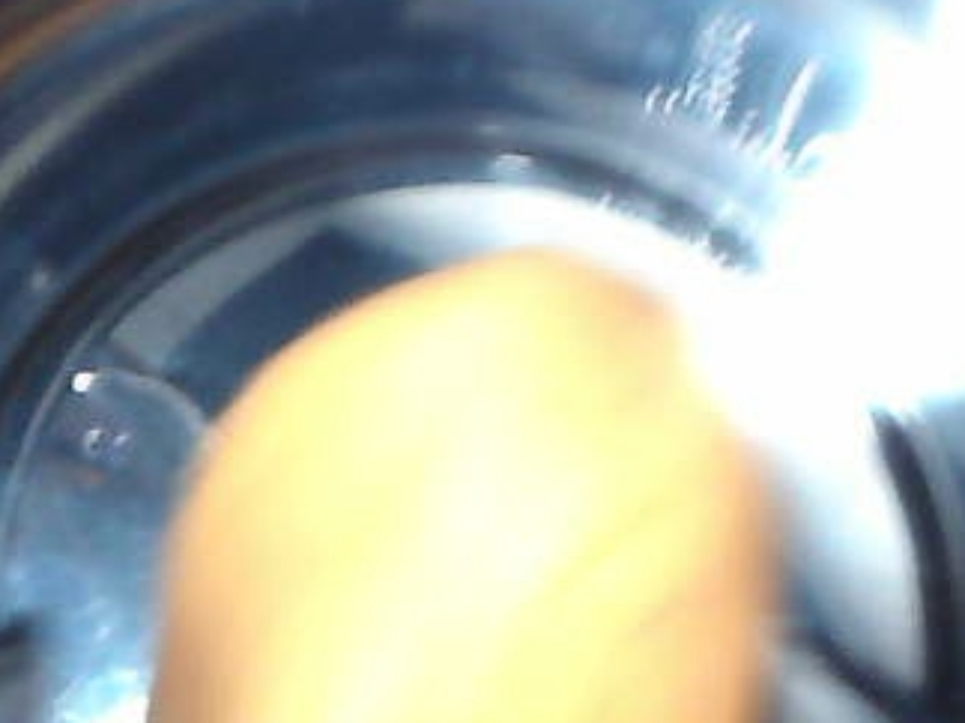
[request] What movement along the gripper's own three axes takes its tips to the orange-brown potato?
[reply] Right 0.2 inches, up 0.8 inches, back 0.9 inches.
